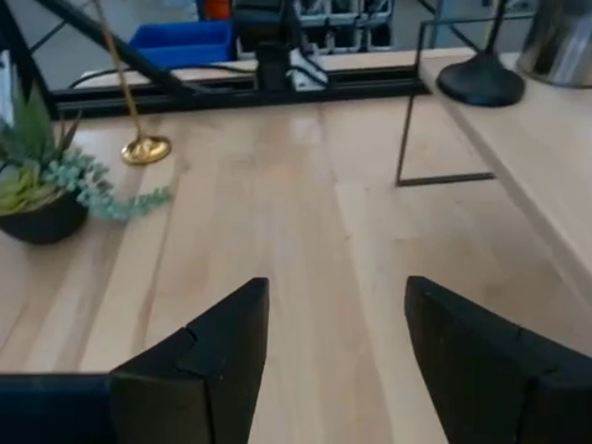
Question: How far is pixel (3, 52) from where the picture was taken?
A) 915 mm
B) 201 mm
C) 333 mm
D) 552 mm
Answer: D

Question: What is the Euclidean distance between pixel (310, 207) and pixel (556, 106)?
A) 431 mm
B) 749 mm
C) 247 mm
Answer: C

Question: Any idea how far pixel (98, 78) is from pixel (344, 401)?
A) 706 mm
B) 1434 mm
Answer: A

Question: Can you tell me which is farther away, pixel (98, 78) or pixel (506, 212)?
A) pixel (98, 78)
B) pixel (506, 212)
Answer: A

Question: How far does pixel (344, 401) lie from the point of view of this shot?
A) 206 mm
B) 292 mm
Answer: B

Question: Could you estimate how far pixel (162, 17) is from the camera?
A) 3099 mm
B) 1606 mm
C) 833 mm
Answer: A

